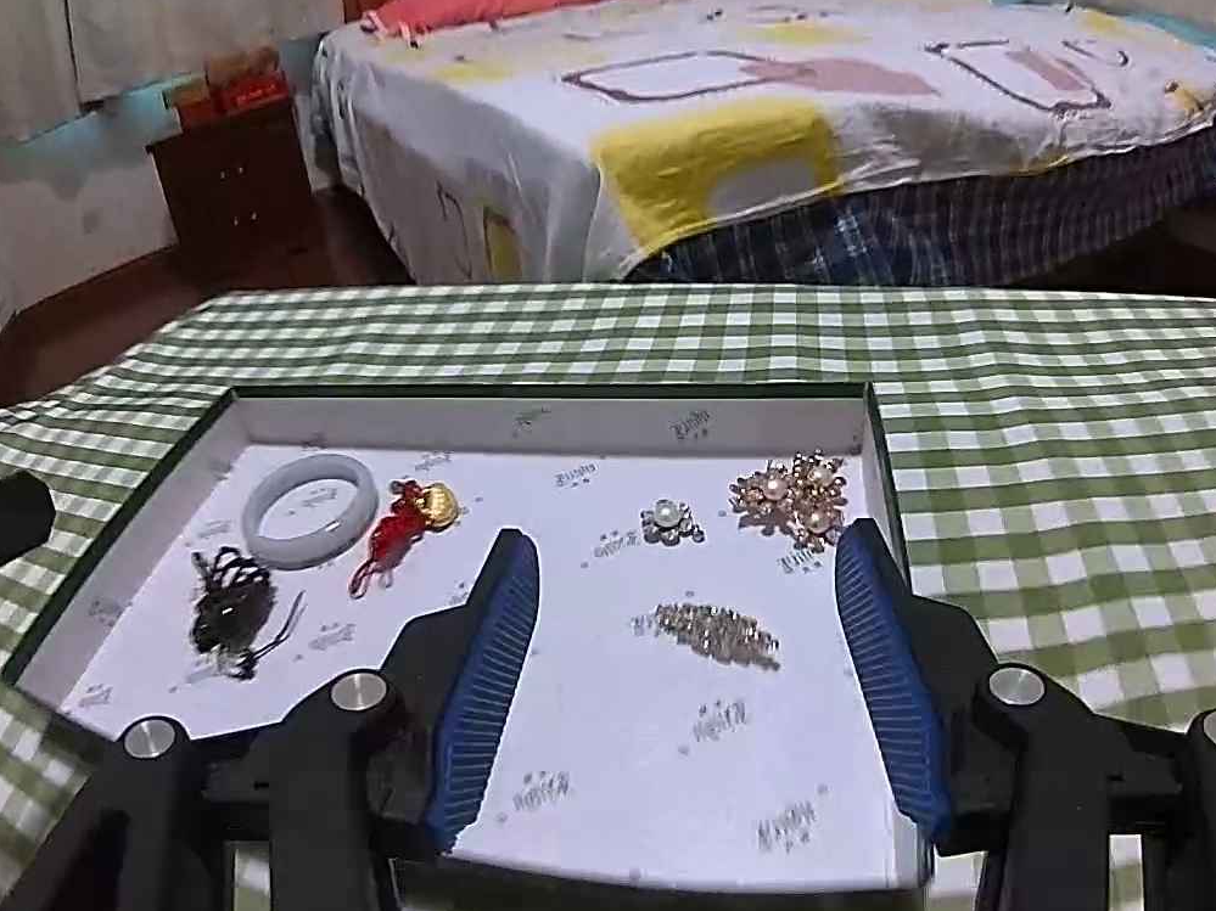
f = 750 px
- Jaw opening for the larger gold-and-pearl brooch located at (x=801, y=501)? A rough figure will do.
- 43 millimeters
- How far off is the small pearl brooch located at (x=673, y=519) from whoever took this picture? A rough figure will do.
- 287 millimeters
- What's the distance to the larger gold-and-pearl brooch located at (x=801, y=501) from the camera position? A rough figure will do.
- 288 millimeters
